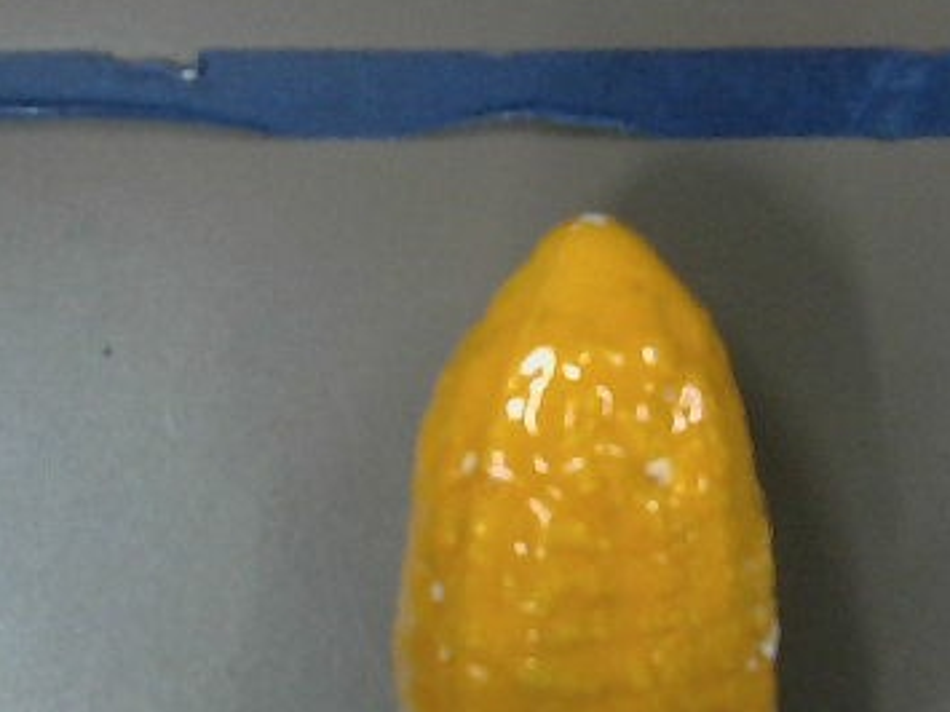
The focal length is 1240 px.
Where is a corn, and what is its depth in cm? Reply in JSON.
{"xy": [584, 646], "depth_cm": 12.2}
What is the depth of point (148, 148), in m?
0.142
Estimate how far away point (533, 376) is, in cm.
12.3
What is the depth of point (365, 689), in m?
0.158
